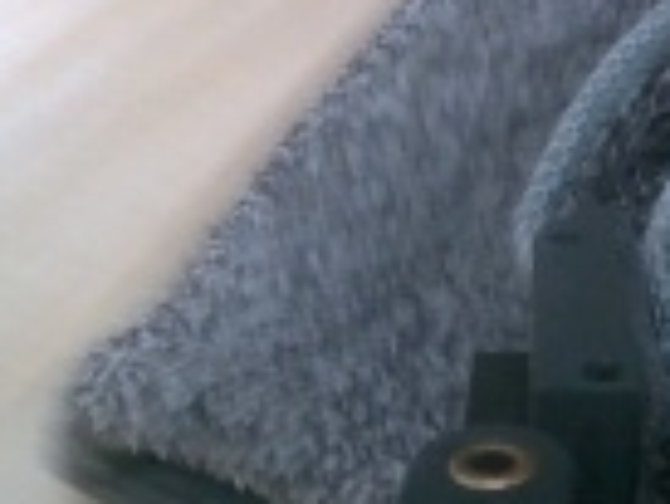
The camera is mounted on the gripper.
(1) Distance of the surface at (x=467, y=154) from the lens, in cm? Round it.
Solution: 20 centimetres
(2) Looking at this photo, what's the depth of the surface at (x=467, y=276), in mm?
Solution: 187 millimetres
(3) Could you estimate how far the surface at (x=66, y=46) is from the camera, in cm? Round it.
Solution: 22 centimetres
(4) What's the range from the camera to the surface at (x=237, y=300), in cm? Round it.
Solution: 18 centimetres
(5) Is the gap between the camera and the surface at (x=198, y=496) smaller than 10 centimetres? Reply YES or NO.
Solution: NO
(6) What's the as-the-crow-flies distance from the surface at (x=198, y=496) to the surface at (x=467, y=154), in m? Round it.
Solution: 0.08 metres
